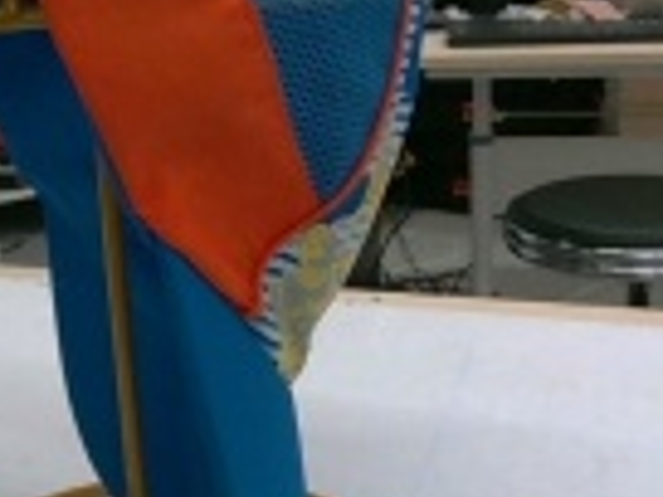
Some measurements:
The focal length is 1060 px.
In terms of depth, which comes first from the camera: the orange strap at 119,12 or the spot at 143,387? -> Closer: the orange strap at 119,12
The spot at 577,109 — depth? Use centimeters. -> The spot at 577,109 sits about 268.7 centimeters away.
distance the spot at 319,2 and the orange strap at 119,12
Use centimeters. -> Close to 4.3 centimeters.
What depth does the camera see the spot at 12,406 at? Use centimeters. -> Looks like 44.4 centimeters.
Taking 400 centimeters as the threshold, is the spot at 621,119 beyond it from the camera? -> No
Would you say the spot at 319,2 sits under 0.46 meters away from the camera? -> Yes
